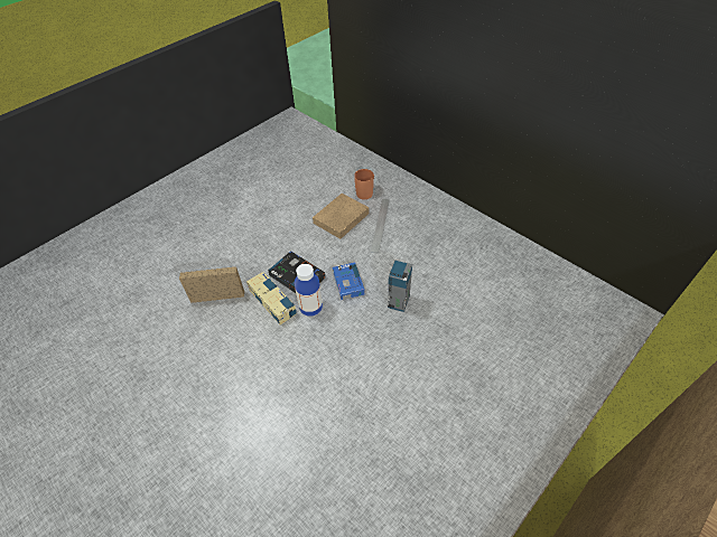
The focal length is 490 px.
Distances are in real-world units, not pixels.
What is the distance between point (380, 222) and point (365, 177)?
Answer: About 12.8 cm.
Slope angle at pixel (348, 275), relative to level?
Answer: About 0 degrees.
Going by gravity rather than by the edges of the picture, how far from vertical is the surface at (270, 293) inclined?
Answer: About 90 degrees.
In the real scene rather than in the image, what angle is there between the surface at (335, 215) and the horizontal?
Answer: About 0 degrees.
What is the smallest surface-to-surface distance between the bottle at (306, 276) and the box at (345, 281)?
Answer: About 3.8 cm.
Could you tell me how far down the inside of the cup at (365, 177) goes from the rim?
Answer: About 5.4 cm.
